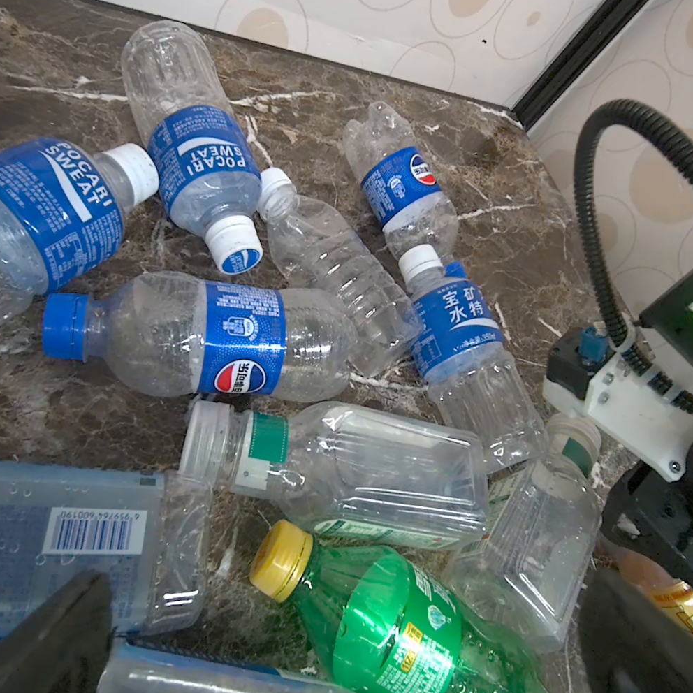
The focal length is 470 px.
measured fingertip distance to the yellow cap at x=286, y=549	13 centimeters
the green bottle at x=443, y=668 offset from gripper (L/R)	5 centimeters right
the green bottle at x=443, y=668 distance along gripper axis	6 centimeters
